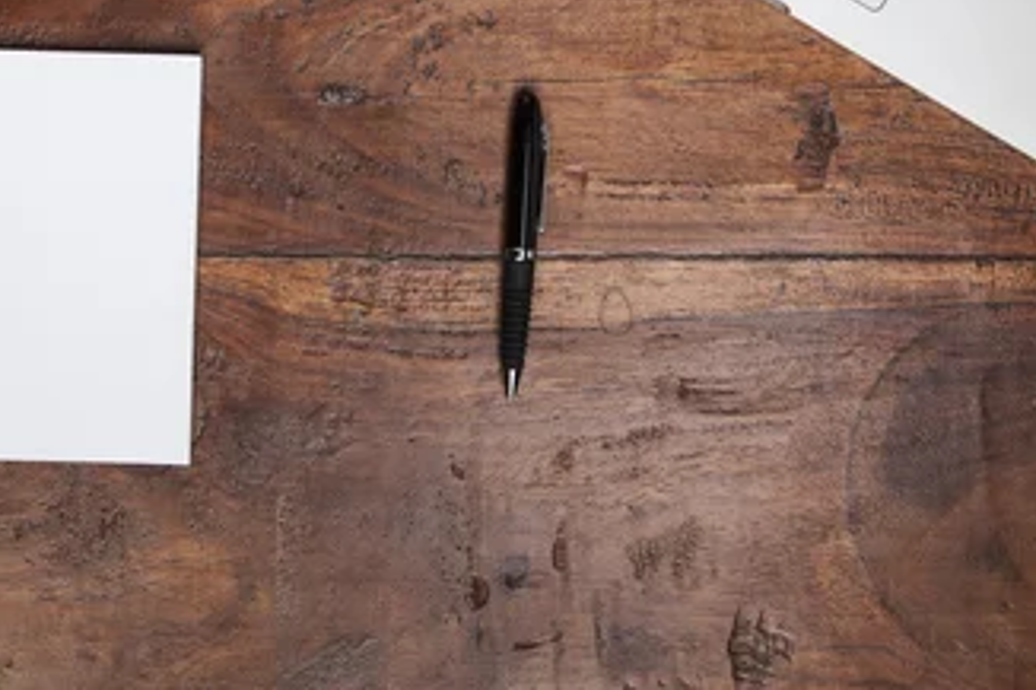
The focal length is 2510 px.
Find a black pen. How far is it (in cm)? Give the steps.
Location: (522, 230)
Endpoints: (510, 395), (532, 93)
Apparent span = sqrt((532 - 510)^2 + (395 - 93)^2) = 303 px
Actual span ≈ 11.1 cm
Depth = focal length * actual span / apparent span = 2510 * 11.1 / 303 = 92.0 cm
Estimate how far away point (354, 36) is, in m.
0.933
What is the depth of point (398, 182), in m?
0.930
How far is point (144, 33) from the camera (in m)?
0.929
